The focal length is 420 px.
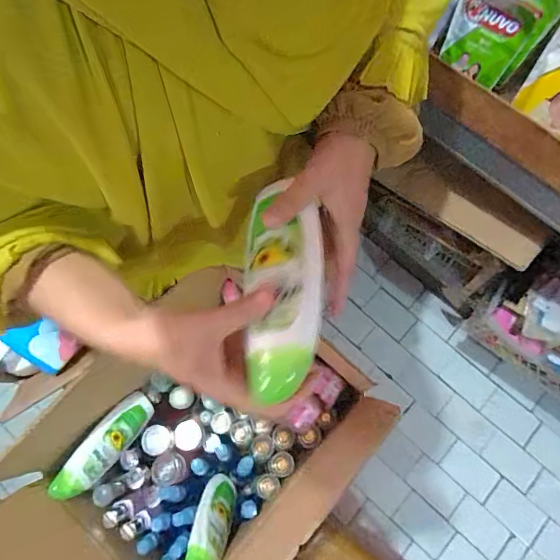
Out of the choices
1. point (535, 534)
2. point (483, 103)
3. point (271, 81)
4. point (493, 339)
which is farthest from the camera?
point (535, 534)

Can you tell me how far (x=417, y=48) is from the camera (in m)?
0.327

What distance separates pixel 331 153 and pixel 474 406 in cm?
113.9

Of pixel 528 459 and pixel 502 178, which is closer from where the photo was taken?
pixel 502 178

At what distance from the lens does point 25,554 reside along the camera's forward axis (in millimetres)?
1112

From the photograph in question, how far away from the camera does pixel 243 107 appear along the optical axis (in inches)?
10.39

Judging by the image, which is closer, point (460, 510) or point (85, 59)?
point (85, 59)

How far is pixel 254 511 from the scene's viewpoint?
603 millimetres

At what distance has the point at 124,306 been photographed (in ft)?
1.039

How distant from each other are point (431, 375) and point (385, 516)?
40.5 centimetres

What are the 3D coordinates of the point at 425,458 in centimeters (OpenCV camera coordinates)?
(40.9, 50.2, 118.0)

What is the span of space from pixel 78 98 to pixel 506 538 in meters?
1.373

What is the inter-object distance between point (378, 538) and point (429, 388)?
1.390ft

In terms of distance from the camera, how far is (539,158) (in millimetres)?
547

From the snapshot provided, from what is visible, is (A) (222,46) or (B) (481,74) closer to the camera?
(A) (222,46)

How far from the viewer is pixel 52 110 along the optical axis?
224 millimetres

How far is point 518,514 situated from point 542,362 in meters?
0.501

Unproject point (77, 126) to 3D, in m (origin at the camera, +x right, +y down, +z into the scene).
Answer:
(-0.114, -0.086, 0.237)

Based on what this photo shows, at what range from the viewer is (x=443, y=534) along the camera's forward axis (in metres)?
1.122

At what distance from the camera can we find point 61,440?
624mm

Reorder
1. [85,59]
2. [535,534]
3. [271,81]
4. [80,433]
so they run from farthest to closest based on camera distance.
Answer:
1. [535,534]
2. [80,433]
3. [271,81]
4. [85,59]

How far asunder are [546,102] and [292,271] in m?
0.451

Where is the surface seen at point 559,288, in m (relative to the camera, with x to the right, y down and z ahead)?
(0.588, 0.017, 0.882)
